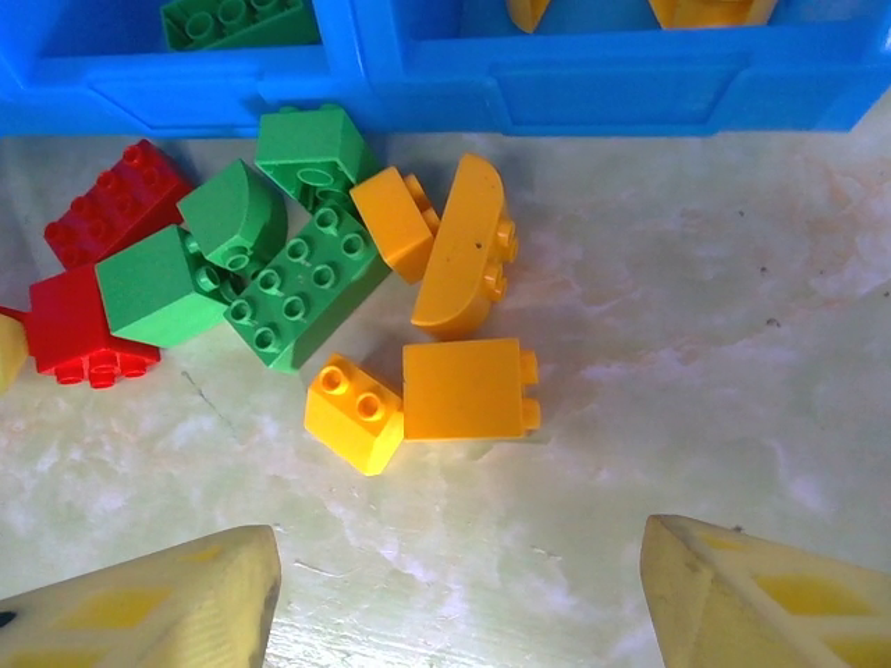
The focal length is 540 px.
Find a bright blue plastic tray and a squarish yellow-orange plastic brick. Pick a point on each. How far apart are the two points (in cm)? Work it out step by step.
Bright blue plastic tray: at (600, 91), depth ≈ 17.0 cm
Squarish yellow-orange plastic brick: at (467, 388), depth ≈ 17.4 cm
Offset across the image ≈ 10.3 cm
Depth offset = 17.4 - 17.0 = 0.4 cm
Straight-line distance = √(offset across the image² + depth offset²) = √(10.3² + 0.4²) = 10.3 cm
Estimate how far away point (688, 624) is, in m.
0.08
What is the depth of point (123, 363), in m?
0.22
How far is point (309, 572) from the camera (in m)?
0.20
